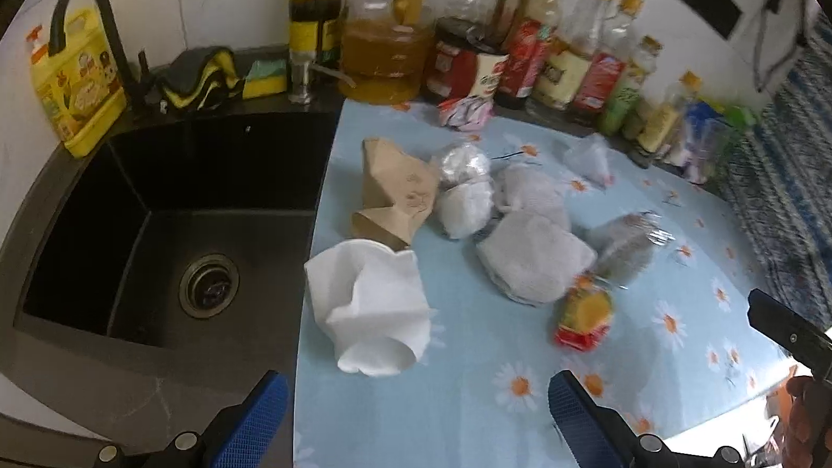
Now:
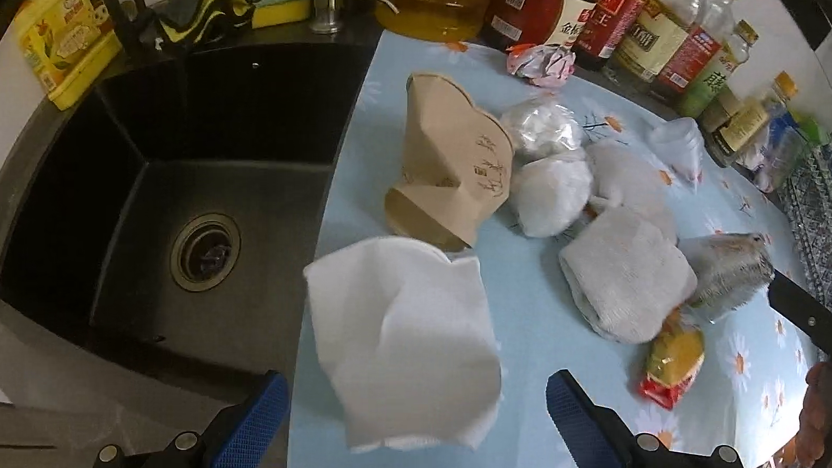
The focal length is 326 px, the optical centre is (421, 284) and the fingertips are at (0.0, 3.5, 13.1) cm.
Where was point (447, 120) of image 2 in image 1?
[386, 167]
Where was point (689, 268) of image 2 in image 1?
[582, 244]
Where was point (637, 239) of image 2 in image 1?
[530, 228]
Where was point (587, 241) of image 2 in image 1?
[495, 235]
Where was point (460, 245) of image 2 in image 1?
[402, 244]
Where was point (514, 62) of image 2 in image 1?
[444, 115]
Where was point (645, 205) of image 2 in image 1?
[541, 204]
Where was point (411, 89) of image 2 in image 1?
[364, 149]
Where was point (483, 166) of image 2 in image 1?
[412, 193]
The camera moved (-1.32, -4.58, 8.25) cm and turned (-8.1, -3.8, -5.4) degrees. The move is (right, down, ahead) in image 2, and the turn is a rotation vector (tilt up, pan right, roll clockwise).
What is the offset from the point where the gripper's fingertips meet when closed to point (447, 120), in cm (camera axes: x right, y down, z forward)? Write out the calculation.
Match in image 1: (386, 167)
Lens distortion: too large to triangulate
Estimated depth ≈ 14.0 cm
Right of the camera ≈ 1.2 cm
Down from the camera ≈ -7.8 cm
From the fingertips = (right, down, depth) - fingertips = (1.2, -7.8, 14.0) - (0.0, 3.5, 13.1) = (1.2, -11.3, 0.9) cm
Between the fingers? no
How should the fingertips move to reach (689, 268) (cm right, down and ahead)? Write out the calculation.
Match in image 1: (582, 244)
Lens distortion: too large to triangulate
Estimated depth ≈ 16.0 cm
Right of the camera ≈ 17.6 cm
Down from the camera ≈ -1.1 cm
From the fingertips = (right, down, depth) - fingertips = (17.6, -1.1, 16.0) - (0.0, 3.5, 13.1) = (17.6, -4.6, 2.9) cm
Between the fingers? no
